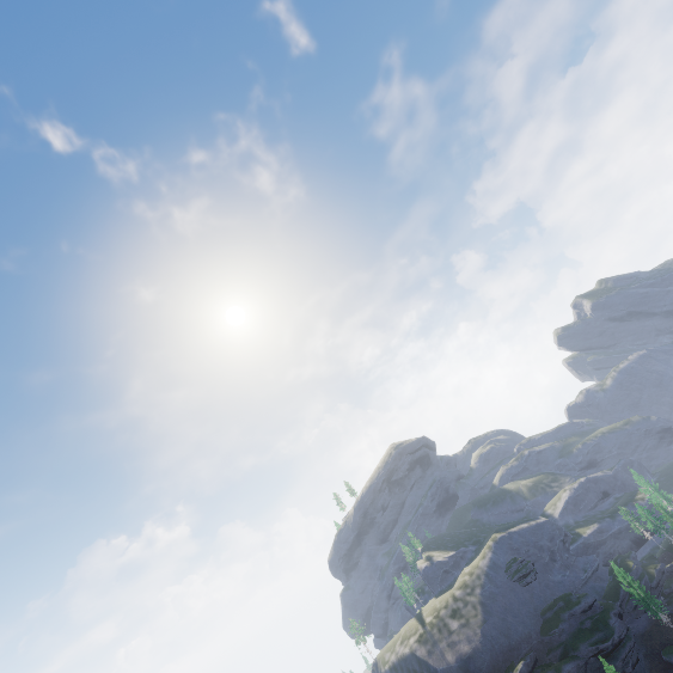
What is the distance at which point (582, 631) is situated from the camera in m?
74.6

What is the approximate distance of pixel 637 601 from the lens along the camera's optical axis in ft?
248

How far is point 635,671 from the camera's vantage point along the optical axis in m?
71.9

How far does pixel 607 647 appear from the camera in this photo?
70.7 metres

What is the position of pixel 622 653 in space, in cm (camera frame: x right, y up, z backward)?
(5570, -6185, -7019)

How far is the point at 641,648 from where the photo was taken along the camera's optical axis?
2925 inches

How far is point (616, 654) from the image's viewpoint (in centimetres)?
7079

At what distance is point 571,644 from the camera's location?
2915 inches

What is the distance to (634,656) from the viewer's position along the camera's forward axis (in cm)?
7022

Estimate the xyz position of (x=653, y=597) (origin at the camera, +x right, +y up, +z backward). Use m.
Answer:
(64.28, -53.05, -73.50)

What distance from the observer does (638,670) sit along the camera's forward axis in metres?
71.6
